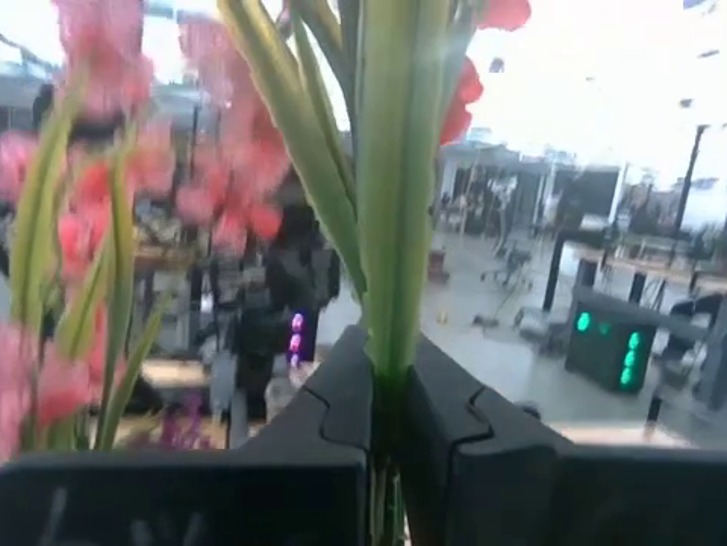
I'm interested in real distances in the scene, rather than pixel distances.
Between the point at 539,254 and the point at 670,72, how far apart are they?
167.0 cm

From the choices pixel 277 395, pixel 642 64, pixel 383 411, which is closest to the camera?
pixel 383 411

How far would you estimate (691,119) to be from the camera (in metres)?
3.83

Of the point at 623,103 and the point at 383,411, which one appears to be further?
the point at 623,103

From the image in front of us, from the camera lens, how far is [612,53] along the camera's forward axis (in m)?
4.02

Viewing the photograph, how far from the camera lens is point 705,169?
3.78 m

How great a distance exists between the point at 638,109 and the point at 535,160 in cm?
82.6

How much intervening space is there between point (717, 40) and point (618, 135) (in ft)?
2.87

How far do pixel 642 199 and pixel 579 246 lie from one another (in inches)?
22.57

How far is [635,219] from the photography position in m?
3.95

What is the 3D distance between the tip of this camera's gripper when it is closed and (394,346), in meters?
0.02

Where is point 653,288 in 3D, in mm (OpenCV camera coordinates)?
(2091, 115, 3663)

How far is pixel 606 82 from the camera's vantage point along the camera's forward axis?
159.62 inches

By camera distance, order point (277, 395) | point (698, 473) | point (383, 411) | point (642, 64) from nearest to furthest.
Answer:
point (698, 473)
point (383, 411)
point (277, 395)
point (642, 64)

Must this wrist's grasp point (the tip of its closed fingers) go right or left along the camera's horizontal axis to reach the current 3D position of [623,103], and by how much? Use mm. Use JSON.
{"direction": "right", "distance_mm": 2068}

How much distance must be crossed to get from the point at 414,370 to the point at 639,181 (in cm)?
449.2

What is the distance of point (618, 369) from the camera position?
11.203 ft

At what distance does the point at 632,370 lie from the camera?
11.160 feet

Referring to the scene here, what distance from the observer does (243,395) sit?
2.235ft

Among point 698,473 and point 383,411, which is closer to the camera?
point 698,473

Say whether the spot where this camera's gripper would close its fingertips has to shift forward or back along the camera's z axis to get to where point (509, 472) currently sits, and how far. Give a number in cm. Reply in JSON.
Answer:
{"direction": "back", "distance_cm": 5.9}

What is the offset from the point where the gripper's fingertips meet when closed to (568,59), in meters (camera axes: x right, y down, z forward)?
(1.698, -1.790, 4.040)

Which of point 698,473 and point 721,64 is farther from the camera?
point 721,64

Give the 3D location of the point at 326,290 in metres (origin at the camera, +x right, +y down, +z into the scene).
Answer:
(-0.037, 0.017, 0.474)

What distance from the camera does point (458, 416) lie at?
0.220ft

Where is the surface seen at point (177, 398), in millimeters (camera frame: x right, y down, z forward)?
(-257, 173, 658)

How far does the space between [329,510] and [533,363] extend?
12.188ft
